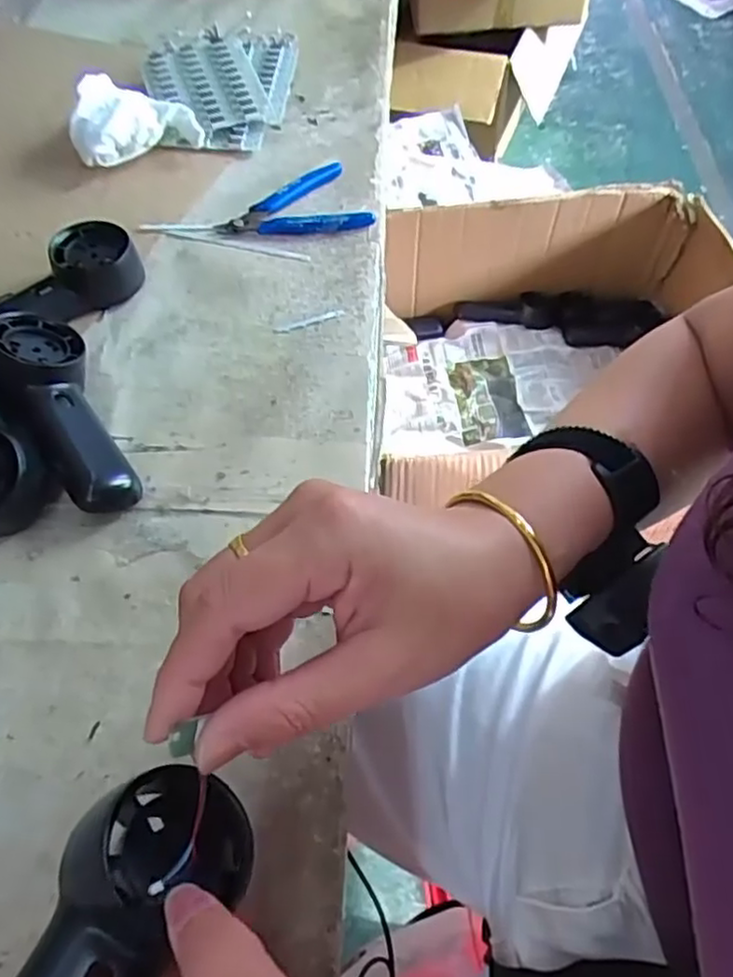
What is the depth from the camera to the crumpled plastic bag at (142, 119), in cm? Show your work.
Edge pixels: (68, 130), (204, 131)
Actual span parallel to the image plane: about 11.5 cm
Span in the image = sqrt((204 - 68)^2 + (131 - 130)^2) = 136 px
Focal length: about 680 px
Depth = focal length * actual span / span in the image = 680 * 11.5 / 136 = 57.5 cm
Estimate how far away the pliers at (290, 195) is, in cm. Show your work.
Edge pixels: (218, 231), (375, 216)
Actual span parallel to the image plane: about 12.8 cm
Span in the image = sqrt((375 - 218)^2 + (231 - 216)^2) = 158 px
Depth = focal length * actual span / span in the image = 680 * 12.8 / 158 = 55.1 cm
